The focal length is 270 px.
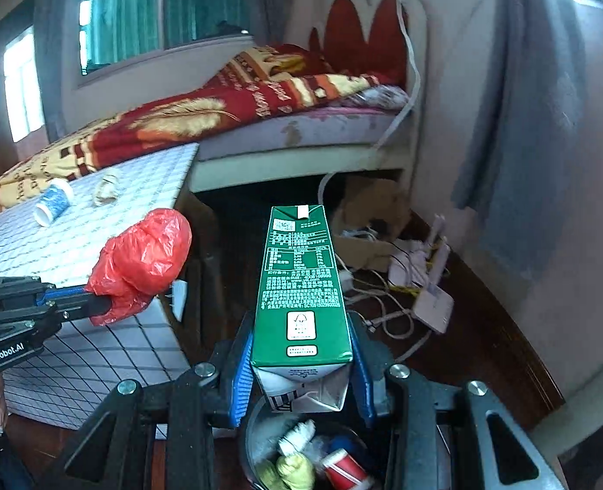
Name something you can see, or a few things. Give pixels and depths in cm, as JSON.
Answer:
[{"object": "quilted bed", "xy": [254, 117], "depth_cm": 67.8}]

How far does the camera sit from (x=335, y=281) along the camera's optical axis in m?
0.120

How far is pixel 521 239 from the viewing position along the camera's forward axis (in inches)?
14.36

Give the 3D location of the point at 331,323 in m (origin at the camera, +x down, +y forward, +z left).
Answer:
(0.030, 0.100, -0.011)

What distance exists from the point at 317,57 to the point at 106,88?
171.4cm

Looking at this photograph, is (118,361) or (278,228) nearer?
(278,228)

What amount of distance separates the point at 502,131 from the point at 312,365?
0.558m

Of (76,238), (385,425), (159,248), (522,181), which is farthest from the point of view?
(522,181)

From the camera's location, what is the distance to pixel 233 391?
0.226 ft

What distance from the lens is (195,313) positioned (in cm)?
62.0

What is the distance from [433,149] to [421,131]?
0.093 m

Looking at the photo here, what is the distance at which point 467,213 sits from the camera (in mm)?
711

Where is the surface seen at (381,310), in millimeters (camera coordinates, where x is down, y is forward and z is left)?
(183, 716, -225)

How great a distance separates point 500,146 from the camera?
1.298 feet

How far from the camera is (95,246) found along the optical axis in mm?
270

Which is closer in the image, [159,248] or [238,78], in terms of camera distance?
[159,248]

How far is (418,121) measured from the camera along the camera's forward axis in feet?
2.656

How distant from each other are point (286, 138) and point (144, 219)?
66.7 centimetres
